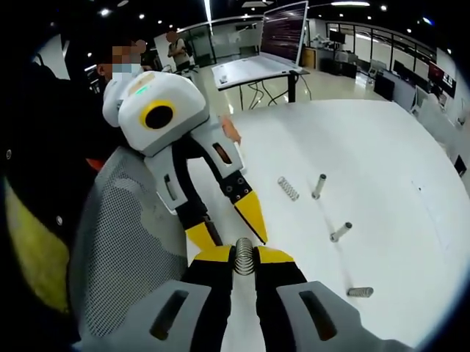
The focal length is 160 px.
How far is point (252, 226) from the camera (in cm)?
13.0
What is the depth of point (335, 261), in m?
0.186
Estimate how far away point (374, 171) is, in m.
0.271
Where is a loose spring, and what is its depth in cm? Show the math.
Position in the image: (288, 188)
Edges: (279, 178), (297, 199)
Apparent size = sqrt((297 - 279)^2 + (199 - 178)^2) = 28 px
Actual size ≈ 5.3 cm
Distance = focal length * actual size / apparent size = 160 * 5.3 / 28 = 30.3 cm
